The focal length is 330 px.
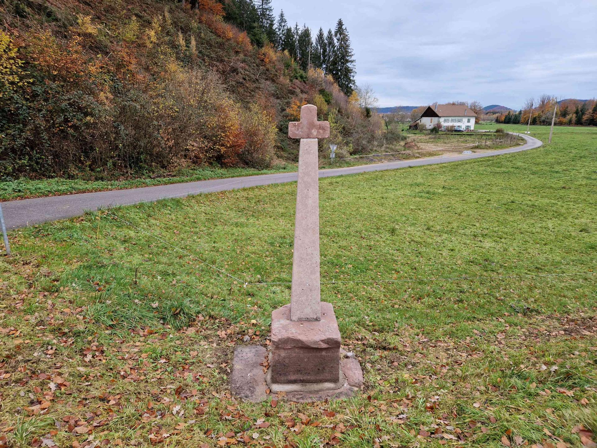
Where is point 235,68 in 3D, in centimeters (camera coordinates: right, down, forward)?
(-650, -1607, 3438)

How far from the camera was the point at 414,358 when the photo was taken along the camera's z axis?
17.1 feet

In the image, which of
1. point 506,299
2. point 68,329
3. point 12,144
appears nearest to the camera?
point 68,329

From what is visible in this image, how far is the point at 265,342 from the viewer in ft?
18.1

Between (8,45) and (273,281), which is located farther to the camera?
(8,45)

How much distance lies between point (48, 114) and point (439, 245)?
15.6 m

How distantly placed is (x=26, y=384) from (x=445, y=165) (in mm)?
30981

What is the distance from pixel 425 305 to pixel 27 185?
533 inches

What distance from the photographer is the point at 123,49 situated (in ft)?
62.5

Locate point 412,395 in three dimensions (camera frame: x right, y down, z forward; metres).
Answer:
(1.35, 2.04, 3.94)

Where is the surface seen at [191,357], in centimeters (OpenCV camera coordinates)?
(-157, 195, 485)

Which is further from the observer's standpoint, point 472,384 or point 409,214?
point 409,214

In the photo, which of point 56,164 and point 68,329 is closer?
point 68,329

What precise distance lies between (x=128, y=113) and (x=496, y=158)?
31928 mm

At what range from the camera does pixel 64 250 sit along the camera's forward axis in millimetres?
7020

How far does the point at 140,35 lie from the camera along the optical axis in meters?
24.7

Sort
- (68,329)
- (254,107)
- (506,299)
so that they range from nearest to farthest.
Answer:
(68,329) → (506,299) → (254,107)

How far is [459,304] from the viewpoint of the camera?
23.9ft

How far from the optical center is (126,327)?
17.0 feet

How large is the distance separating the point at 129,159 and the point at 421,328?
1514 centimetres

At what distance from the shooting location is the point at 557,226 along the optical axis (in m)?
13.3

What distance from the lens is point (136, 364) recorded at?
4414mm

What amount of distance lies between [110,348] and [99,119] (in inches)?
513
